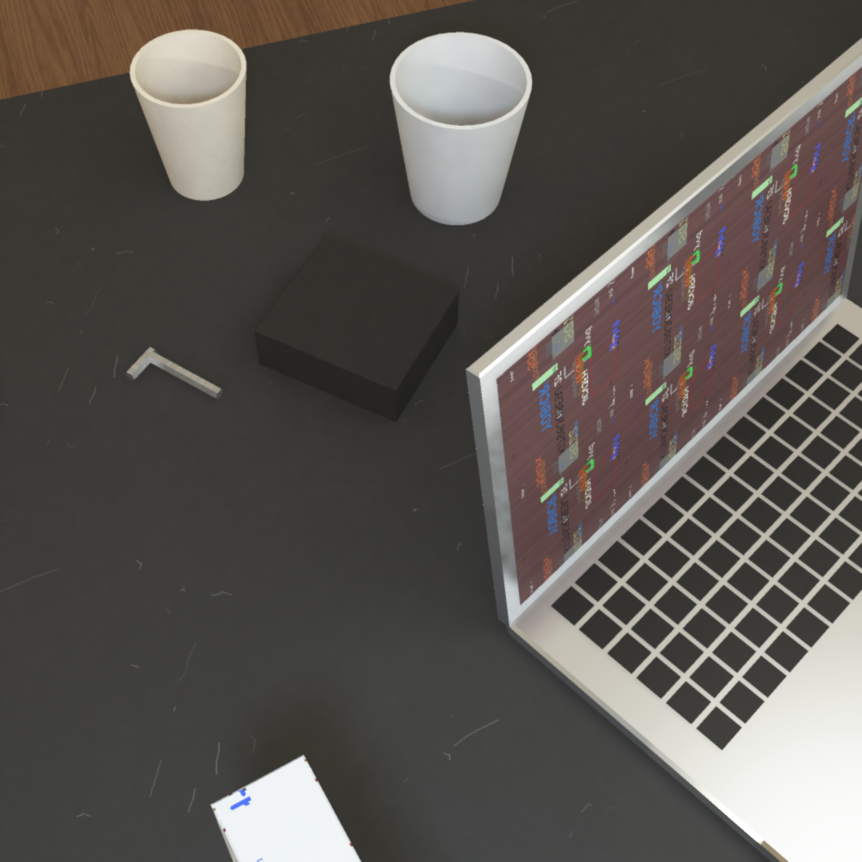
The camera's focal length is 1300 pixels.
Let me know whether the laptop located at column 704, row 479 is farther from the camera than 10 in.
A) Yes
B) No
A
Let me know whether the cup located at column 459, row 95 is farther from the camera than 20 in.
A) No
B) Yes
B
Let me know whether pixel column 145, row 413 is farther from the camera than 60 in.
A) No
B) Yes
A
Let me know whether the hex key located at column 172, row 370 is farther from the camera than 10 in.
A) No
B) Yes
B
Let me know whether pixel column 532, row 601 is farther from the camera than 50 in.
A) Yes
B) No
B
Let me know whether pixel column 178, row 326 is farther from the camera than 18 in.
A) Yes
B) No
A
